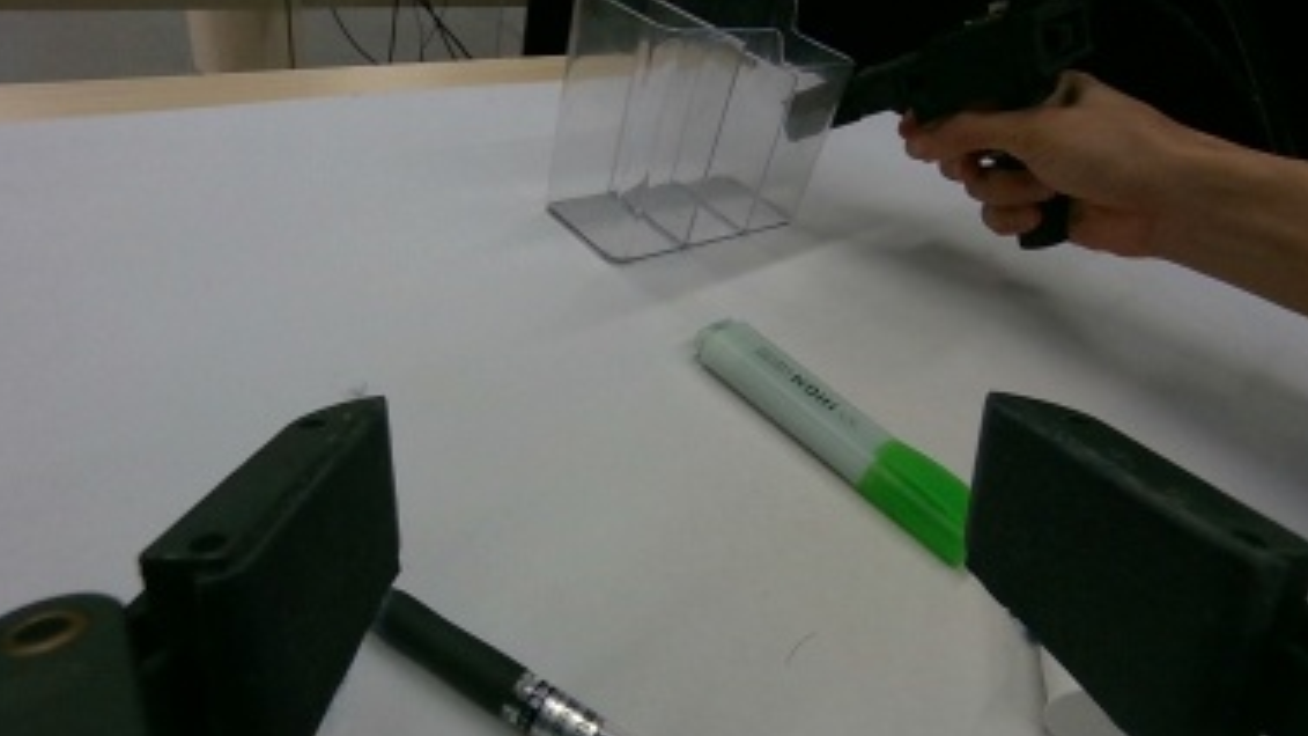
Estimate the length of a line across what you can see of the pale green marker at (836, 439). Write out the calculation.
True span ≈ 2.1 cm
Edge pixels: (822, 458), (859, 412)
Apparent span = √((859 - 822)² + (458 - 412)²) = 59 px
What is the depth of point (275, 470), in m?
0.076
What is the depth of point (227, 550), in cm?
6.3
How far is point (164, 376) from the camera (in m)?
0.229
